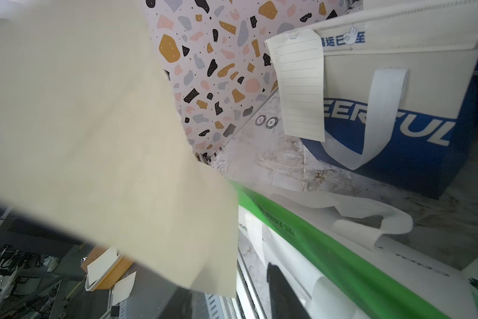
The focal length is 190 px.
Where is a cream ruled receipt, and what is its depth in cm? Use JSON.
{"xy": [294, 47], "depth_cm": 23.3}
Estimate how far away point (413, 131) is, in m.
0.192
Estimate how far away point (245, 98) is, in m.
0.710
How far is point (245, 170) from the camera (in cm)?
56.6
